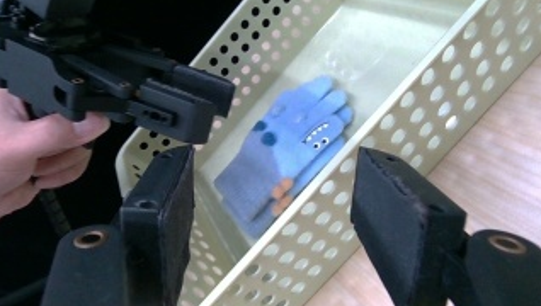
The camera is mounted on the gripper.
Where along the depth axis is the basket seen at (422, 70), counting from the camera?
Options: 7 inches | 14 inches
7 inches
Relative to the camera, is pixel (159, 208) nearer than pixel (201, 158)?
Options: Yes | No
Yes
At what distance from the camera does pixel (347, 31) appear?
Options: 8 inches | 5 inches | 23 inches | 14 inches
14 inches
What's the 3D distance the basket seen at (422, 70) to pixel (317, 22)?
Options: 5 inches | 1 inch | 2 inches | 9 inches
9 inches
How much distance lies between pixel (449, 289) and pixel (201, 158), point to point?
Options: 13 inches | 7 inches
13 inches
I want to know how far pixel (317, 22) is from the camera.
Options: 9 inches | 15 inches | 5 inches | 25 inches
15 inches
